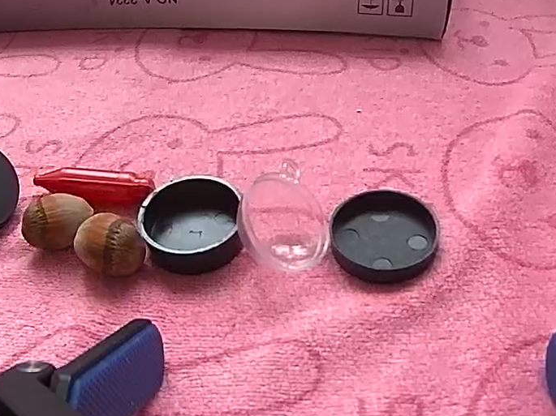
**which way must the black round cap at 382,233 travel sideways to end up centred in the photo?**
Left.

**From what you can see, is the black round cap at 382,233 too wide to fit between fingers opened to 5.8 cm?**
No.

